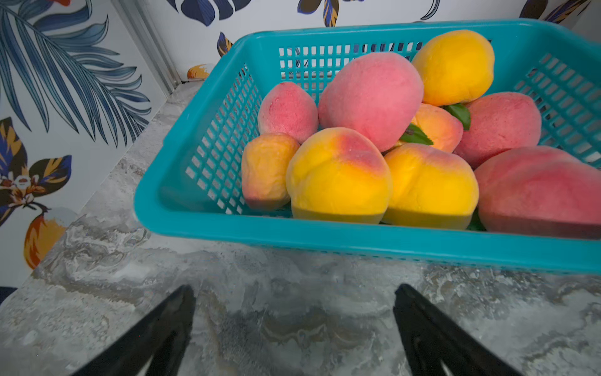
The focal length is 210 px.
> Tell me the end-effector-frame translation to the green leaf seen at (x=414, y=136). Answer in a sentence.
The arm brings its fingertips to the green leaf seen at (x=414, y=136) by translating the gripper 10.2 centimetres right, 3.6 centimetres up and 11.4 centimetres forward.
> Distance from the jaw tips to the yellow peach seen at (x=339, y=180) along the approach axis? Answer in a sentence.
In the pointing direction, the distance still to close between the jaws and the yellow peach seen at (x=339, y=180) is 4.8 centimetres.
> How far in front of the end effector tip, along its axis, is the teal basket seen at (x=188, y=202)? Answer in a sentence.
Measured along the approach axis, the fingertips are short of the teal basket by 6.4 centimetres.
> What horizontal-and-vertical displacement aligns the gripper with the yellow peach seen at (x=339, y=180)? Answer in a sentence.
To face the yellow peach seen at (x=339, y=180) head-on, the hand should translate 2.6 centimetres right and 3.1 centimetres up.
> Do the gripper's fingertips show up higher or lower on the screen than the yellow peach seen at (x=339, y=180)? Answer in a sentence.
The gripper's fingertips are lower in the photo.
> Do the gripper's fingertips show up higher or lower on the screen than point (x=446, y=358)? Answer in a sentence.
The gripper's fingertips are higher in the shot.
